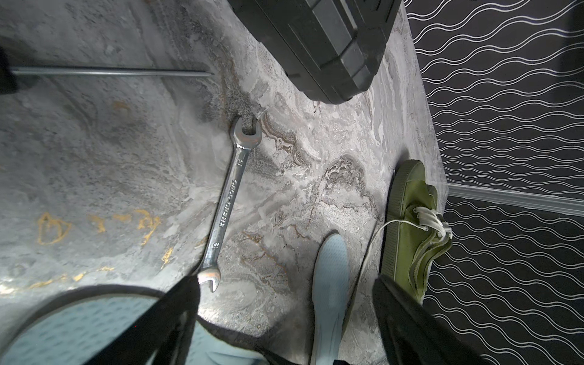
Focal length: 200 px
In image terms, is the wrench left of the end effector? yes
how far in front of the tool tip is the wrench, along the approach about 3.7 inches
What's the straight-line gap from fingertip to the insole? about 5.5 inches
